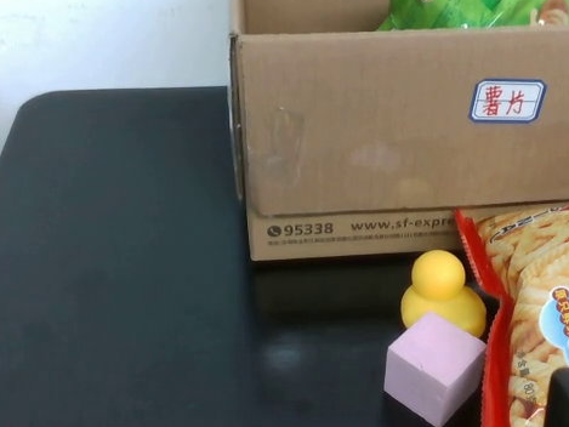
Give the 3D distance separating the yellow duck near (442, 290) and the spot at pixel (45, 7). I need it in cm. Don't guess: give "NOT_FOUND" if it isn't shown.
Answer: 40.5 cm
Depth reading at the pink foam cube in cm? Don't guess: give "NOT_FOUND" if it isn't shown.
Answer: 35.6 cm
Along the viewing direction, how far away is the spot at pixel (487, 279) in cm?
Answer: 38.6 cm
